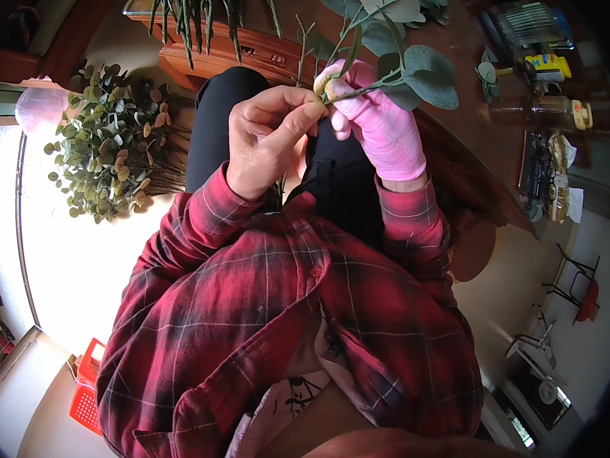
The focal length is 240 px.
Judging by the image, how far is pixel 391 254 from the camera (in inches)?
12.71

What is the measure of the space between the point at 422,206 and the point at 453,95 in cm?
14.6

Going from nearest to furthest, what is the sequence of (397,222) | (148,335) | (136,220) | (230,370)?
(230,370) → (148,335) → (397,222) → (136,220)

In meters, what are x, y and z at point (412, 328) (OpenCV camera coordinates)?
(0.099, 0.089, 0.182)

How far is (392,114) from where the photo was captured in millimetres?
175

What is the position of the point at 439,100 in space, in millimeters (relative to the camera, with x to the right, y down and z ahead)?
(87, -80, 113)

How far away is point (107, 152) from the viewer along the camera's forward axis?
492mm

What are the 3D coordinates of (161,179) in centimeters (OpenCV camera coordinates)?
(-50.3, -17.5, 70.2)

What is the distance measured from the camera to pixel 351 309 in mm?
192

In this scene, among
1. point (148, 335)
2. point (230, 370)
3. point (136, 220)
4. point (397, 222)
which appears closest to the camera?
point (230, 370)

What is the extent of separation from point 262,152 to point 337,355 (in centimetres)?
17.4

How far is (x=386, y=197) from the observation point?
260mm

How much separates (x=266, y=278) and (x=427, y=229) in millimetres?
209

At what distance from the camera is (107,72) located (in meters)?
0.440

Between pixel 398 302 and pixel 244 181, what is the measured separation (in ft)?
0.587

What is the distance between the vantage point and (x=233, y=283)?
7.17 inches

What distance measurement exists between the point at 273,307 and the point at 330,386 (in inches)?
2.98

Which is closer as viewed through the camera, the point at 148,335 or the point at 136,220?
the point at 148,335

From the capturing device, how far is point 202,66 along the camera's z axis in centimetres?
40.6

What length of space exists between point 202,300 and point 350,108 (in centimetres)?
20.2

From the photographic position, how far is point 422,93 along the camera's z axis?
0.116 meters

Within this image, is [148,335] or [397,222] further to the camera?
[397,222]

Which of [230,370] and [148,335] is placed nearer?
[230,370]
